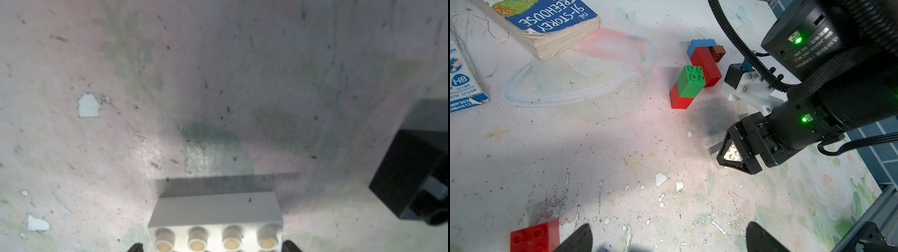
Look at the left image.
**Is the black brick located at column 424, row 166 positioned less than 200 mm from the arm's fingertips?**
yes

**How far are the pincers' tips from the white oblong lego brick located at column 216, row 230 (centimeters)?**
approx. 1.4 cm

